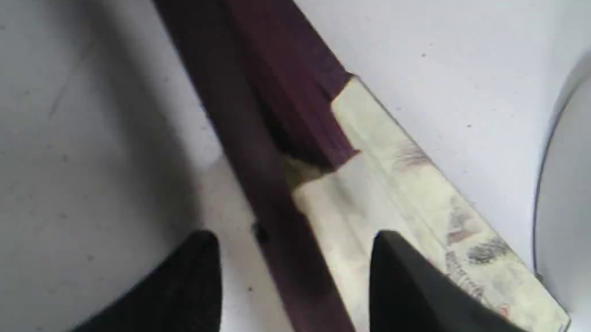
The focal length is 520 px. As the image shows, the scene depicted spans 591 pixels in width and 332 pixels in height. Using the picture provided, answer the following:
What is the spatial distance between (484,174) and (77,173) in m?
0.164

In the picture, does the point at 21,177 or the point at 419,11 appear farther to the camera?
the point at 419,11

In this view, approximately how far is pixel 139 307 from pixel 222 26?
6.1 cm

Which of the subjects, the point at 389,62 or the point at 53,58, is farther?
the point at 389,62

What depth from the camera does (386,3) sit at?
0.156 m

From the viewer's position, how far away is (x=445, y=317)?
7.8 centimetres

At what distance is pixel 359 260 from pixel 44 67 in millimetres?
95

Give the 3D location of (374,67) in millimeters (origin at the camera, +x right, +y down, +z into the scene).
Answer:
(24, -30, 157)

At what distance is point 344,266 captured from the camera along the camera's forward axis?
14.4 cm

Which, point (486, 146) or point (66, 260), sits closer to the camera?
point (66, 260)

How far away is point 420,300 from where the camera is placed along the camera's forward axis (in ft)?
0.276

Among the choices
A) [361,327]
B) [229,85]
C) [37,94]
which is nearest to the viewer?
[37,94]

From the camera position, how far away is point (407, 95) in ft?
0.557

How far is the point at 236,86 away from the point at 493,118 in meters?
0.134

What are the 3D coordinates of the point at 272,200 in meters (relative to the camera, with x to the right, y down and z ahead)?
(-0.006, 0.009, 0.127)

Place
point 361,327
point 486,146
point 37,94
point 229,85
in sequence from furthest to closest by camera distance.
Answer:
point 486,146 → point 361,327 → point 229,85 → point 37,94

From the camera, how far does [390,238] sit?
0.110 meters

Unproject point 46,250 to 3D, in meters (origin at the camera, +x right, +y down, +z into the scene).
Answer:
(-0.048, 0.016, 0.101)

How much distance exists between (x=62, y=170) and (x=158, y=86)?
2.6 cm

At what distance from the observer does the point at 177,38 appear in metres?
0.112

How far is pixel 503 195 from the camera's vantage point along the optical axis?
0.227 metres

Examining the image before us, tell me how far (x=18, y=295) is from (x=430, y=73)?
0.451 feet

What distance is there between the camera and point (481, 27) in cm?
19.5
